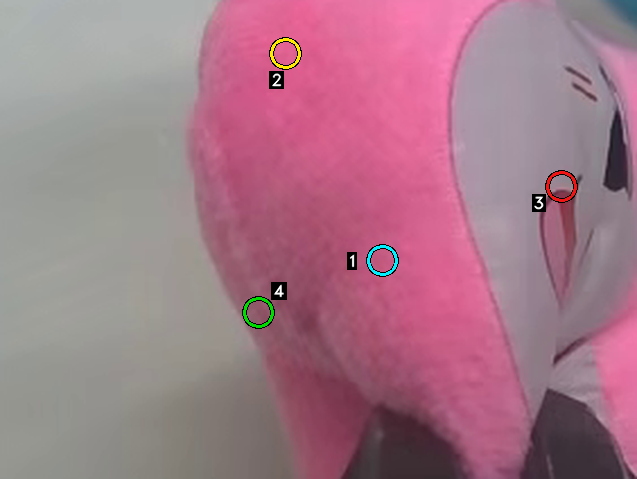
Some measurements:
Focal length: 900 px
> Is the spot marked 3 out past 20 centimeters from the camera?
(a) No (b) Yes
a
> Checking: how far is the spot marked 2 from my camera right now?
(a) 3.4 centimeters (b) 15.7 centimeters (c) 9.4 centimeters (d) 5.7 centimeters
c
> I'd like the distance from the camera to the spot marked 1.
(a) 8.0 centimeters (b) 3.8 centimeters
a
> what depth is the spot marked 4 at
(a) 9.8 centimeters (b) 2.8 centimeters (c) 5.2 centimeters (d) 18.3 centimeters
a
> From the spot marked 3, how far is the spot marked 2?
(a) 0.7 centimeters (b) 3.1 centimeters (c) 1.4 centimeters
b
